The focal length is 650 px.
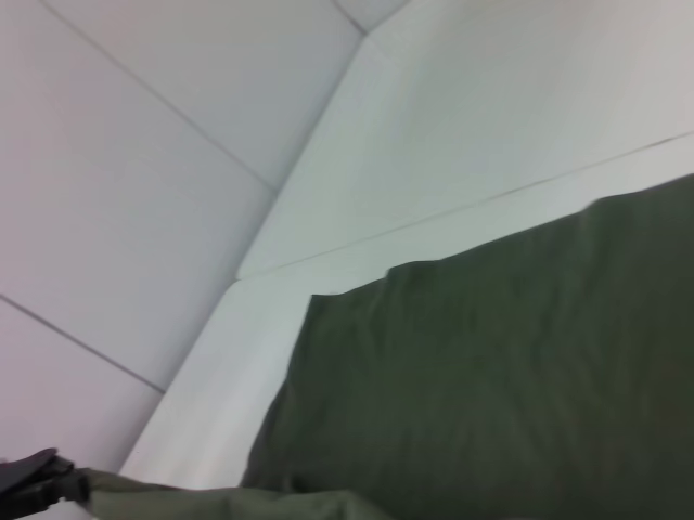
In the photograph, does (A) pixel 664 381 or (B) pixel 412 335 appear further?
(B) pixel 412 335

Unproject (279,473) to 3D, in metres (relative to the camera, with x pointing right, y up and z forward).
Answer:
(-0.065, -0.184, 0.576)

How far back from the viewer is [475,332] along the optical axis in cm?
50.0

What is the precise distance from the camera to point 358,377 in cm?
58.4

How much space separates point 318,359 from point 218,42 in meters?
0.69

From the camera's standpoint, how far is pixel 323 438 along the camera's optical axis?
0.56m

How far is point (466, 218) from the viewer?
622mm

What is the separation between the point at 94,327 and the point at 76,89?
1.151 feet

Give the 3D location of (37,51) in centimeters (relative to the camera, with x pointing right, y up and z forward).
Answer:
(-45.1, 30.2, 94.7)

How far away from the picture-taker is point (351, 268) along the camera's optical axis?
747mm

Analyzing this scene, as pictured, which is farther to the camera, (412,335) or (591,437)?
(412,335)

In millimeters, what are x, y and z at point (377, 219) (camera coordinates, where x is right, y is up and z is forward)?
(29, 51, 770)

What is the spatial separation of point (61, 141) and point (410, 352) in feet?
2.19

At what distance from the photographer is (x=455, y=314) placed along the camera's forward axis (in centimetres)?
53.1

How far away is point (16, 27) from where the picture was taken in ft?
3.06

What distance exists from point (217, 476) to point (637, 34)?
1.941 ft

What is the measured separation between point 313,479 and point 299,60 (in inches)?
34.31

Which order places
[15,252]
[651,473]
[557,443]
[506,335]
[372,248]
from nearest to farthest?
1. [651,473]
2. [557,443]
3. [506,335]
4. [372,248]
5. [15,252]

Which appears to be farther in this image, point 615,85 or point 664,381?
point 615,85

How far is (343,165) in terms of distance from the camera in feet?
3.19

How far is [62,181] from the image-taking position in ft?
3.12

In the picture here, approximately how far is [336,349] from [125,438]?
47.8 cm

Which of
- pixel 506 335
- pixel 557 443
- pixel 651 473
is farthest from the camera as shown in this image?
pixel 506 335
